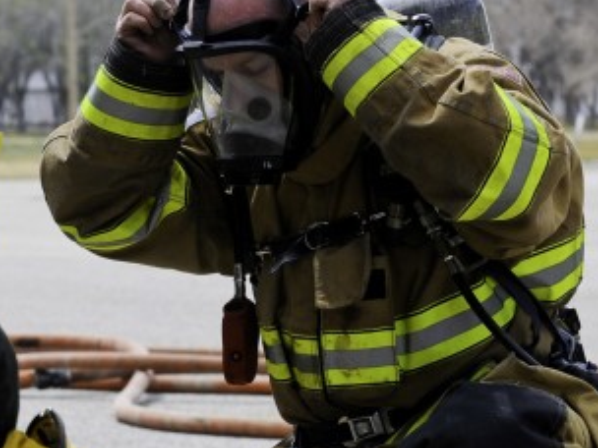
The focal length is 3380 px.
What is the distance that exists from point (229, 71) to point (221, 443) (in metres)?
7.35

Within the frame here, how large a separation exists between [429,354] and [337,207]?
33cm

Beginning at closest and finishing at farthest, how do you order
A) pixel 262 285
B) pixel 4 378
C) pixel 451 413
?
pixel 451 413 → pixel 262 285 → pixel 4 378

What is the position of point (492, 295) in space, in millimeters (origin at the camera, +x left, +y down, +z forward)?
(-327, 121, 5718)

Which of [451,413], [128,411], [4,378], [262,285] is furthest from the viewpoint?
[128,411]

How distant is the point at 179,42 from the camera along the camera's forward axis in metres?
5.65

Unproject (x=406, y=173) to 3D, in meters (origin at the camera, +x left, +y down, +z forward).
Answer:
(-0.17, -0.08, 5.28)

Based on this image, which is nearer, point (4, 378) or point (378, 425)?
point (378, 425)

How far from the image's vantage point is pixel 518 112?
5.27 m

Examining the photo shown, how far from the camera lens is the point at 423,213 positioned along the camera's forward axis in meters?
5.70

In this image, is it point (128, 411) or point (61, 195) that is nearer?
point (61, 195)

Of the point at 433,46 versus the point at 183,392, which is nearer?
the point at 433,46

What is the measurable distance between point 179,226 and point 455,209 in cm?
114

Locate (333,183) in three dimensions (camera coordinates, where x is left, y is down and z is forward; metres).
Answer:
(-0.06, -0.07, 5.94)

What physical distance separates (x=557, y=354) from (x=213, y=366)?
27.5 feet

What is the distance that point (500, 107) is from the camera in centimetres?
519

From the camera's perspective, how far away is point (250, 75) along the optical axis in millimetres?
5537

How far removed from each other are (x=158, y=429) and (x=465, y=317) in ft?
23.3

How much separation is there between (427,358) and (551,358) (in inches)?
8.6

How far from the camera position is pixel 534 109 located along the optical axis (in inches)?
219

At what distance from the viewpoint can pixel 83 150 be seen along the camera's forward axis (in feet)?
19.4

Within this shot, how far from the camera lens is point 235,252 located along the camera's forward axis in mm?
6297

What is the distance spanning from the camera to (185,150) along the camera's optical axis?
637 centimetres
